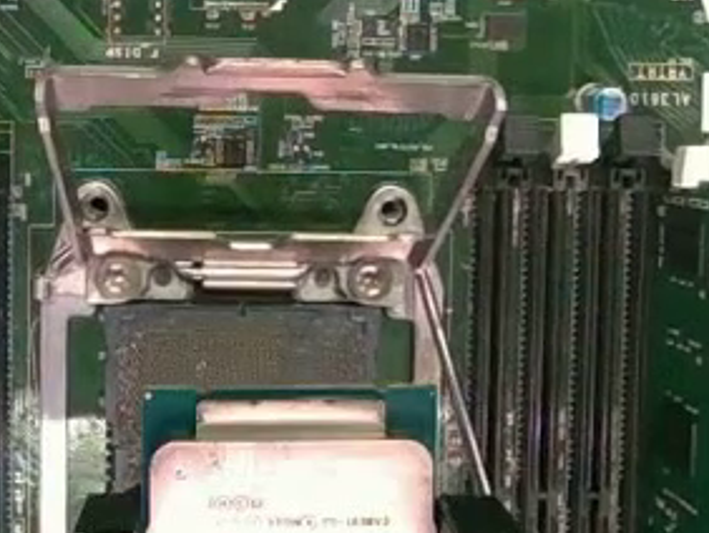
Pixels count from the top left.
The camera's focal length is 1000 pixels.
[request] Estimate the true distance between the hinged load plate located at (x=260, y=104) and the surface at (x=84, y=43). Answer in m. Number only.
[reply] 0.035
[request] Estimate the true distance between the surface at (x=207, y=345) and the surface at (x=453, y=149). Answer in m. Number only.
[reply] 0.060
[request] Estimate the true distance between the surface at (x=152, y=111) and the surface at (x=265, y=373). Answer in m. Number only.
[reply] 0.054
[request] Estimate the true distance between the surface at (x=494, y=76) and the surface at (x=393, y=192). Answer in m. Number only.
[reply] 0.030
[request] How far is the surface at (x=494, y=76) from where the picture was taken, in m? Number only.
[reply] 0.193
